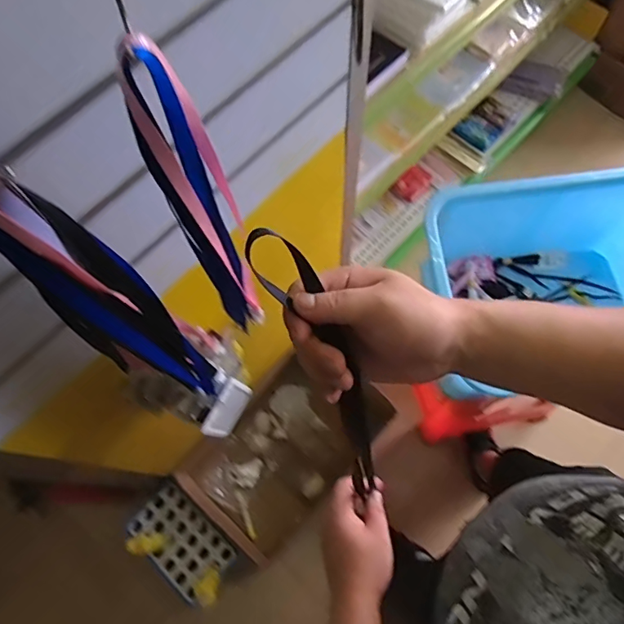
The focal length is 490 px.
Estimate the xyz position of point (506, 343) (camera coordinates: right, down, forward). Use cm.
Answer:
(13.0, 2.1, 32.8)

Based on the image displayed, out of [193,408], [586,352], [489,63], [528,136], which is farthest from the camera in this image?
[528,136]

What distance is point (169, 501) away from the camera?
48.03 inches

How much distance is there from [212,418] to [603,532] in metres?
0.508

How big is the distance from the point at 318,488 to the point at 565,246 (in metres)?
0.826

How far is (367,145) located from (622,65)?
1194mm

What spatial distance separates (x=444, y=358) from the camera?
32.1 cm

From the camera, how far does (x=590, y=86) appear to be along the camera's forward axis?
1.757 m

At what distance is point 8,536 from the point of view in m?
1.515

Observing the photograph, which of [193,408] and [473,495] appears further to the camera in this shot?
[473,495]

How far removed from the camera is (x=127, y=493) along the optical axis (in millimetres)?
1077

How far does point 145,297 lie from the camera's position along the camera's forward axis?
0.457 m

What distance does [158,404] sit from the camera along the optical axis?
2.335 ft

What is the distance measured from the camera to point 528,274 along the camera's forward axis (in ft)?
3.374

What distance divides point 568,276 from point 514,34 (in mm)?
646

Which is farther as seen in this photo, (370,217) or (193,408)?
(370,217)

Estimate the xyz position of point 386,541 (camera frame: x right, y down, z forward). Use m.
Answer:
(0.076, 0.235, 0.503)

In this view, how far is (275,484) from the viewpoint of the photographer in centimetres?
135.2

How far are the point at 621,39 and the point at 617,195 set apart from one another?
1.134 m

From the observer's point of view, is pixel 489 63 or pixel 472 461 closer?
pixel 489 63

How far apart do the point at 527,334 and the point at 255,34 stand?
0.425 m

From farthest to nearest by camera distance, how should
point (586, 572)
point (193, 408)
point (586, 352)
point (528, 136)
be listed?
1. point (528, 136)
2. point (193, 408)
3. point (586, 352)
4. point (586, 572)

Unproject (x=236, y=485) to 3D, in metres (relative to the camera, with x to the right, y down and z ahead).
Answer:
(-0.206, 0.473, 1.341)
